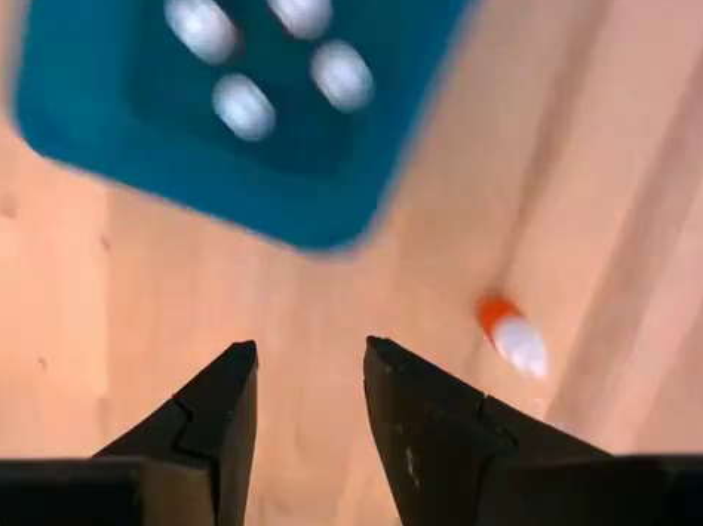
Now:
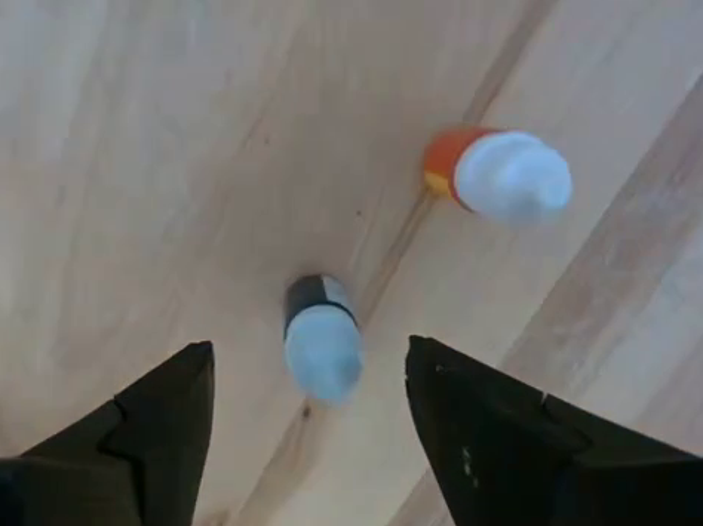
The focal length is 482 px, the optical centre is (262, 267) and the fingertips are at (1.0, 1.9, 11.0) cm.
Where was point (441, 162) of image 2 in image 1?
[484, 320]
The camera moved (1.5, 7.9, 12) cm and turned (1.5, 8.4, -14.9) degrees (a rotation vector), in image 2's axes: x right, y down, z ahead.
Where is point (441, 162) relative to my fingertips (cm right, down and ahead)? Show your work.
Match in image 1: (484, 320)
Lens distortion: small
Corrected for the turn = (484, 320) rotated by (-1.5, -8.4, 14.9) degrees = (384, 374)
Shift in y = 374 − 162 = 212 px
Pixels from centre = 374 − 267 = 107 px
Depth = (focal length × move down − pixels from centre × move ahead) / shift = (482 × 7.9 − 107 × 12) / 212 = (3807.8 − 1284) / 212 = 2523.8 / 212 = 11.9 cm
Right of the camera = (x − centre x) × depth / focal length = (441 − 262) × 11.9 / 482 = 4.4 cm
Down from the camera = (y − centre y) × depth / focal length = (162 − 267) × 11.9 / 482 = -2.6 cm
From the fingertips = (right, down, depth) − fingertips = (4.4, -2.6, 11.9) − (1.0, 1.9, 11.0) = (3.4, -4.5, 0.9) cm
Between the fingers? no
